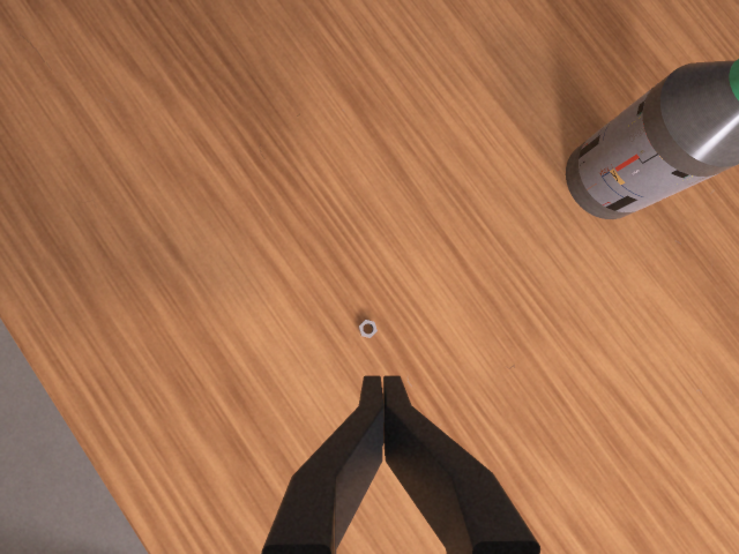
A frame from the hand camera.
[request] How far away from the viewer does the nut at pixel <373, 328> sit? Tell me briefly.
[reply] About 26.1 cm from the camera.
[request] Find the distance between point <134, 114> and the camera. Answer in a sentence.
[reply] I'd estimate 27.0 cm.
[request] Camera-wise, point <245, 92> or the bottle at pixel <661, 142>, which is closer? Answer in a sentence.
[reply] It's the bottle at pixel <661, 142>.
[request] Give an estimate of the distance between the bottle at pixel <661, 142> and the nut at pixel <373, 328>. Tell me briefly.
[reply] Somewhere around 18.0 cm.
